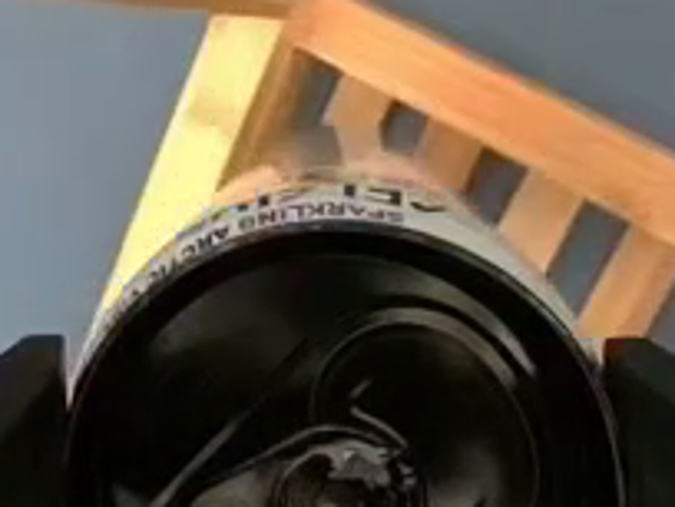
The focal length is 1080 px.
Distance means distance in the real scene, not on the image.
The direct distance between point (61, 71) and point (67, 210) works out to 4.4 cm.
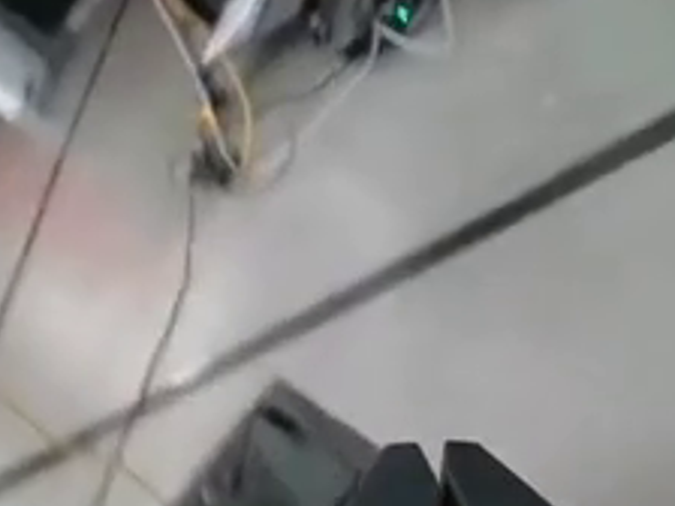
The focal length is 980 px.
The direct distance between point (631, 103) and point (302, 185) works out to 99.5 cm.
